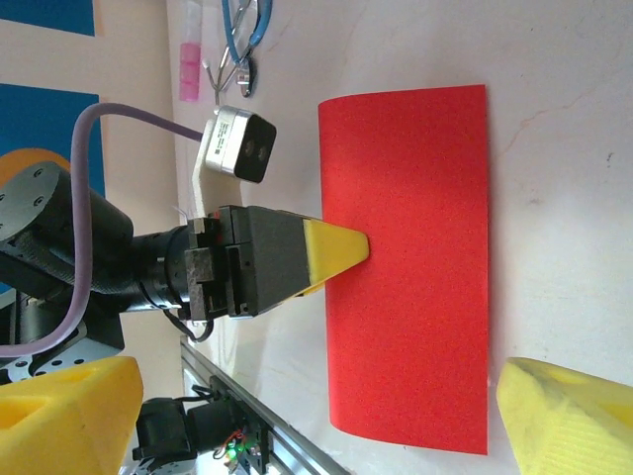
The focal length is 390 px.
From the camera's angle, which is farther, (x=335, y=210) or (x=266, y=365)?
(x=266, y=365)

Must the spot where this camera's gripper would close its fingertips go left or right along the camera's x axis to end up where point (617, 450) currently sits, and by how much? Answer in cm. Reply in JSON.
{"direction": "right", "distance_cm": 4.5}

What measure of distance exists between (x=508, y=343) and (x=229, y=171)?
0.617 ft

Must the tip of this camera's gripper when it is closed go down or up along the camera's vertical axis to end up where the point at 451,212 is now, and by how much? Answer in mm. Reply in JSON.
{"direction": "up", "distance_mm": 47}

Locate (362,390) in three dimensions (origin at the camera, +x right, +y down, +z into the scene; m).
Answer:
(0.029, 0.091, 0.231)

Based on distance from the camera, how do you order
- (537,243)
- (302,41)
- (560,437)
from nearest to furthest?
(560,437)
(537,243)
(302,41)

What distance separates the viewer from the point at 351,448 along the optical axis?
33.4 centimetres

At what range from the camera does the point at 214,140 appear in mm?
242

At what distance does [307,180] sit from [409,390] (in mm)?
214

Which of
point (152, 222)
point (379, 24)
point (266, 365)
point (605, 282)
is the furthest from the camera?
point (152, 222)

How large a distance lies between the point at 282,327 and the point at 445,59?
12.17 inches

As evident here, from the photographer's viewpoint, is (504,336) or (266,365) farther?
(266,365)

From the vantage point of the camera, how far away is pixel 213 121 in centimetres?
24.3

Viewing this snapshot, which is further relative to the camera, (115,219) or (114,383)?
(115,219)

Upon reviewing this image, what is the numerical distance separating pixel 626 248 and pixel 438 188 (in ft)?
0.288

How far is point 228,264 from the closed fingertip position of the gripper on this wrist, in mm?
139

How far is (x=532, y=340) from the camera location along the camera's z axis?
19.7cm

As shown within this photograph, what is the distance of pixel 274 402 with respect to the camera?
460 mm

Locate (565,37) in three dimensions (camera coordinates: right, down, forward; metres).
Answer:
(0.115, -0.092, 0.176)

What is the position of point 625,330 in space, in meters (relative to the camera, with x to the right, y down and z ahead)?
(0.132, 0.039, 0.164)

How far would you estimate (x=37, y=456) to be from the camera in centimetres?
6.2

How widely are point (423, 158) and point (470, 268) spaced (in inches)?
2.58

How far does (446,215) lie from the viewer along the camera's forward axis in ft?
0.698

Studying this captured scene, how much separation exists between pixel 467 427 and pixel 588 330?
8.1cm

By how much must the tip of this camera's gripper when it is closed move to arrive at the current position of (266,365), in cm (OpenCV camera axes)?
(-6.0, 12.2, 37.7)

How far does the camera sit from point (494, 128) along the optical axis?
20.8 cm

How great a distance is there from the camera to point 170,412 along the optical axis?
1.640 ft
